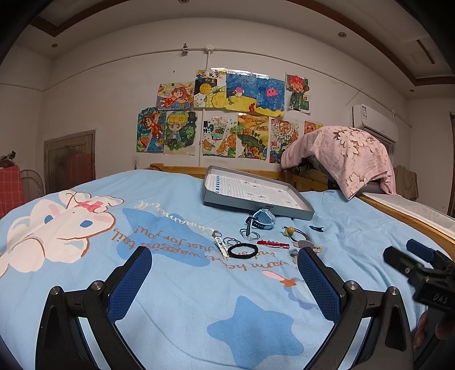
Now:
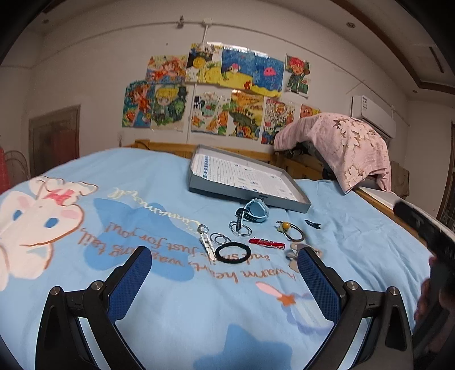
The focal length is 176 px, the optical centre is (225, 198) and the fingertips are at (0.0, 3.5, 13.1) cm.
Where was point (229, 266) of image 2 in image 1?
[239, 260]
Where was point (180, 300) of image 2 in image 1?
[197, 280]
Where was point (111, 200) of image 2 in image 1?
[138, 210]
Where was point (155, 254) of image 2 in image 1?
[177, 249]
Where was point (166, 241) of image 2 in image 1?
[186, 241]
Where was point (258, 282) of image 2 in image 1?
[264, 270]
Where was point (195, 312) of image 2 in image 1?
[210, 288]
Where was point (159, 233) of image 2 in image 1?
[179, 236]
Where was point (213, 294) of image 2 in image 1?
[225, 276]
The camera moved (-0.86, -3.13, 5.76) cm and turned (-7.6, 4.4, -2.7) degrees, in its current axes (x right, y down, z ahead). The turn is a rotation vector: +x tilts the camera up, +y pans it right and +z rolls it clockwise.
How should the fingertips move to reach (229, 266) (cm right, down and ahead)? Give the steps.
In image 1: (239, 260)
Lens distortion: small
Corrected for the turn = (239, 260) rotated by (7.6, -4.4, 2.7) degrees = (223, 235)
Parallax in y = 235 - 266 = -31 px
Pixels from centre = 235 - 198 = 37 px
Depth = (focal length * move down - pixels from centre * move ahead) / parallax = (176 * (-3.13) - 37 * 5.76) / (-31) = (-550.88 - 213.12) / (-31) = -764 / (-31) = 24.6 cm
Right of the camera ~ 0.6 cm
Down from the camera ~ 10.0 cm
From the fingertips = (right, down, depth) - fingertips = (0.6, 10.0, 24.6) - (0.0, 3.5, 13.1) = (0.6, 6.5, 11.5) cm
If I closed now, would that point be between the fingertips? no
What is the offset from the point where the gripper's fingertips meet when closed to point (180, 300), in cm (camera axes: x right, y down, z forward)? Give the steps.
In image 1: (197, 280)
Lens distortion: too large to triangulate
Depth by eye ~ 15.7 cm
Right of the camera ~ -4.7 cm
Down from the camera ~ 10.6 cm
From the fingertips = (right, down, depth) - fingertips = (-4.7, 10.6, 15.7) - (0.0, 3.5, 13.1) = (-4.7, 7.1, 2.6) cm
If I closed now, would that point be between the fingertips? no
